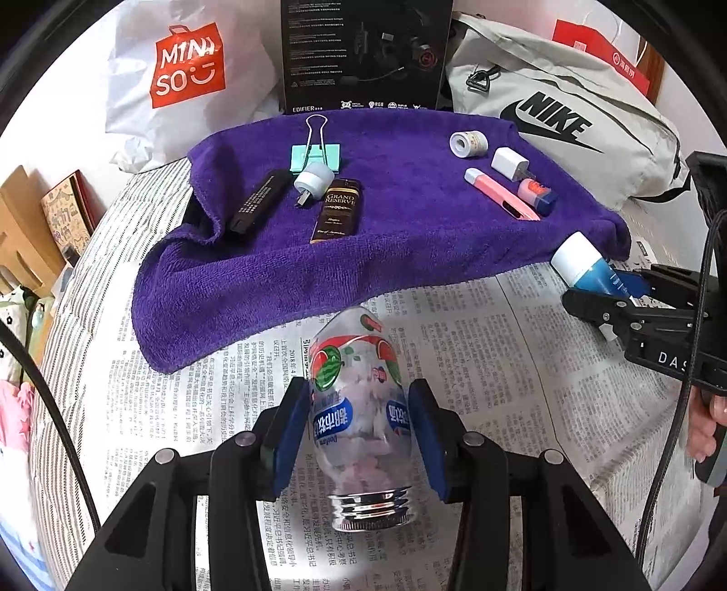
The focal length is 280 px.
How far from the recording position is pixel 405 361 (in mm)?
133

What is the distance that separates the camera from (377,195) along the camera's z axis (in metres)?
0.194

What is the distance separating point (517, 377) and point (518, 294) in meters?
0.058

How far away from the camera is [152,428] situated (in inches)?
4.11

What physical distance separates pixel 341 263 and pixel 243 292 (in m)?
0.047

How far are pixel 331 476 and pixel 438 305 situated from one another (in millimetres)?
105

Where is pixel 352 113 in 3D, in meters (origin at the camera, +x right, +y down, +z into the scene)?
(-0.007, -0.206, 0.231)

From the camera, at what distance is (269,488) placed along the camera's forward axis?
62 mm

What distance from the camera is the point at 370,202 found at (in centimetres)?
18.9

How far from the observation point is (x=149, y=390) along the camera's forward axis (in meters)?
0.115

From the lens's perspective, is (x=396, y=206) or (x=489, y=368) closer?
(x=489, y=368)

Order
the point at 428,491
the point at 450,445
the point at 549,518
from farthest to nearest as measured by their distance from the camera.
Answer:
the point at 428,491 → the point at 450,445 → the point at 549,518

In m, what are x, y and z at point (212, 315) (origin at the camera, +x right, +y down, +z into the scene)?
(-0.070, 0.000, 0.121)

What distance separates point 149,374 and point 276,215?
0.435 ft

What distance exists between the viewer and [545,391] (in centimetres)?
12.3

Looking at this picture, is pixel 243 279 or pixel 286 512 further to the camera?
pixel 243 279

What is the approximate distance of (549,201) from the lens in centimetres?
18.5

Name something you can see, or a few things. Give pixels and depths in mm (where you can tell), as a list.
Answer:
- purple towel (400, 246): 127 mm
- green binder clip (316, 155): 204 mm
- newspaper (477, 346): 138 mm
- clear candy bottle (359, 409)
- Vaseline bottle (584, 266): 136 mm
- Nike bag (559, 118): 213 mm
